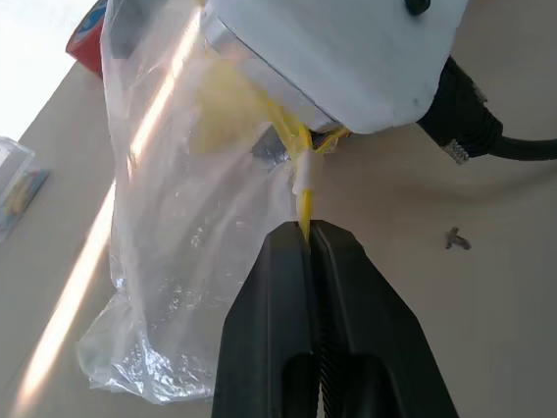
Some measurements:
**What's the camera depth reading for the surface at (460, 231)?**
121 millimeters.

**the surface at (88, 295) or the surface at (256, 41) nearer to camera**
The surface at (256, 41).

**How distant is the surface at (460, 231) from the surface at (102, 261)?**
201 millimeters.

**Need depth of the surface at (294, 109) from the camera.**
86 millimeters.

